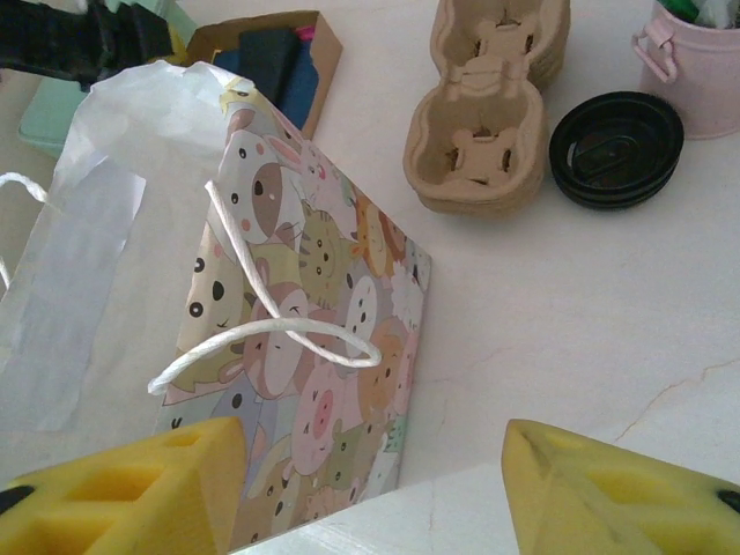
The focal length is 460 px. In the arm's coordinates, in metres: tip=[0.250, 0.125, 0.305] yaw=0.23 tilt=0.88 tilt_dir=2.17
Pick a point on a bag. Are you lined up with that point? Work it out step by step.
Bag: pixel (180, 271)
Going straight down, the gripper lands at: (525, 437)
Gap right in the image ≈ -0.198 m
Gap up in the image ≈ 0.107 m
Image right, in the arm's axes = (cos(yaw), sin(yaw)) = (cos(0.23), sin(0.23)) = (0.974, 0.228)
Image up, in the arm's axes = (-sin(yaw), cos(yaw)) = (-0.228, 0.974)
Move = gap right × image right + gap up × image up = -0.198 × (0.974, 0.228) + 0.107 × (-0.228, 0.974) = (-0.217, 0.059) m
Target = tip + move = (0.250, 0.125) + (-0.217, 0.059) = (0.033, 0.184) m
Distance to move = √((-0.217)² + 0.059²) = 0.225 m
Lined up (within 0.02 m)? 0.225 ≥ 0.02, so no
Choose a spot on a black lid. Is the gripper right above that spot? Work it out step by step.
Black lid: pixel (615, 149)
Going straight down, the gripper lands at: (525, 437)
Gap right in the image ≈ 0.093 m
Gap up in the image ≈ 0.214 m
Image right, in the arm's axes = (cos(yaw), sin(yaw)) = (cos(0.23), sin(0.23)) = (0.974, 0.228)
Image up, in the arm's axes = (-sin(yaw), cos(yaw)) = (-0.228, 0.974)
Move = gap right × image right + gap up × image up = 0.093 × (0.974, 0.228) + 0.214 × (-0.228, 0.974) = (0.042, 0.230) m
Target = tip + move = (0.250, 0.125) + (0.042, 0.230) = (0.292, 0.355) m
Distance to move = √(0.042² + 0.230²) = 0.234 m
Lined up (within 0.02 m)? 0.234 ≥ 0.02, so no
